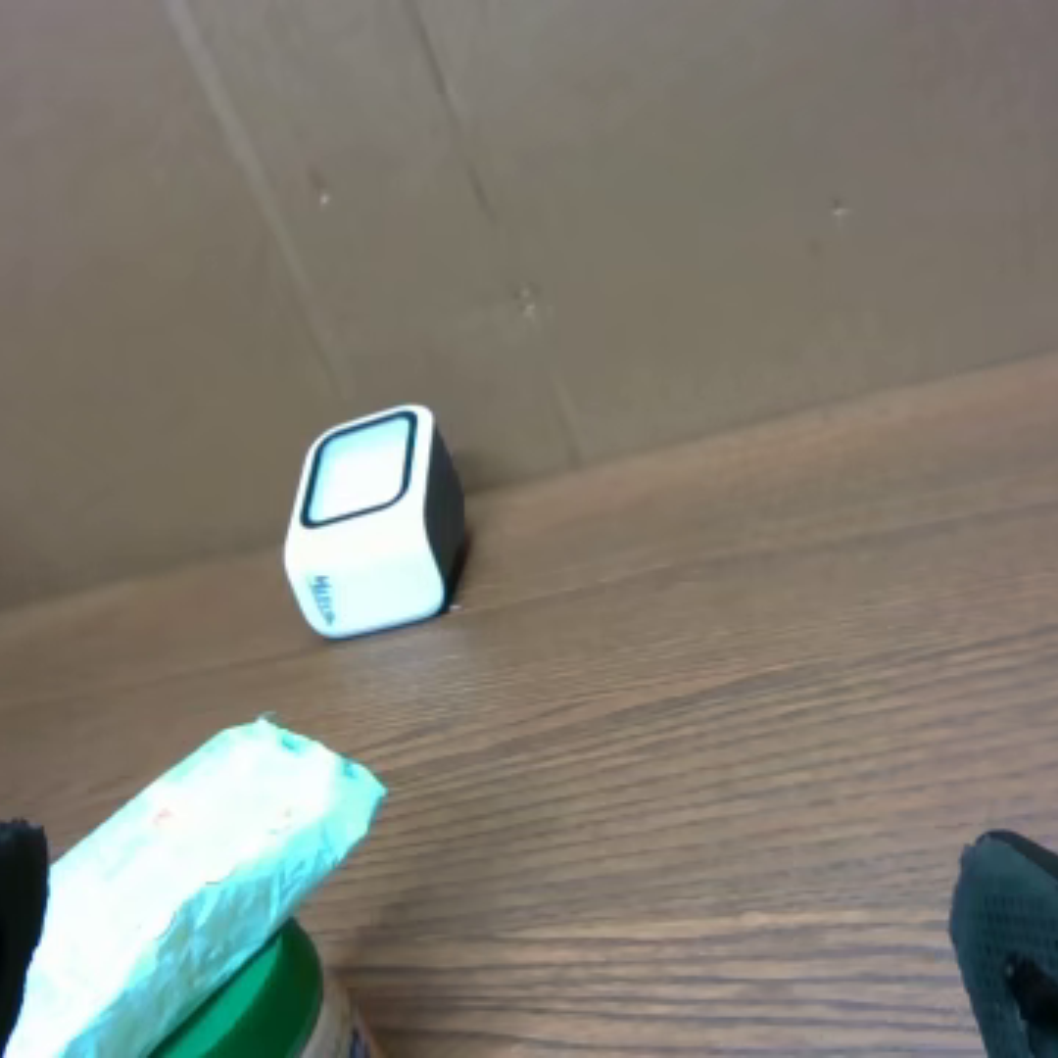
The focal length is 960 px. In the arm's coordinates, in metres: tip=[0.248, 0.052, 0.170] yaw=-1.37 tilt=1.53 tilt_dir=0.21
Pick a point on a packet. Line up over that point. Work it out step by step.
Packet: pixel (204, 868)
Going straight down, the gripper lands: below the picture
Gap right in the picture ≈ -0.105 m
Gap up in the picture ≈ 0.099 m
Picture right, in the arm's axes = (cos(yaw), sin(yaw)) = (cos(-1.37), sin(-1.37)) = (0.199, -0.980)
Picture up, in the arm's axes = (-sin(yaw), cos(yaw)) = (0.980, 0.199)
Move = gap right × picture right + gap up × picture up = -0.105 × (0.199, -0.980) + 0.099 × (0.980, 0.199) = (0.076, 0.123) m
Goal = tip + move = (0.248, 0.052) + (0.076, 0.123) = (0.324, 0.175) m
Distance to move = √(0.076² + 0.123²) = 0.145 m
Lined up before the move (within 0.02 m)? 0.145 ≥ 0.02, so no
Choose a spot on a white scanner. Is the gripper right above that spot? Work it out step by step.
White scanner: pixel (371, 518)
Going straight down, the gripper lands: below the picture
Gap right in the picture ≈ -0.127 m
Gap up in the picture ≈ 0.404 m
Picture right, in the arm's axes = (cos(yaw), sin(yaw)) = (cos(-1.37), sin(-1.37)) = (0.199, -0.980)
Picture up, in the arm's axes = (-sin(yaw), cos(yaw)) = (0.980, 0.199)
Move = gap right × picture right + gap up × picture up = -0.127 × (0.199, -0.980) + 0.404 × (0.980, 0.199) = (0.371, 0.205) m
Goal = tip + move = (0.248, 0.052) + (0.371, 0.205) = (0.619, 0.257) m
Distance to move = √(0.371² + 0.205²) = 0.424 m
Lined up (within 0.02 m)? 0.424 ≥ 0.02, so no
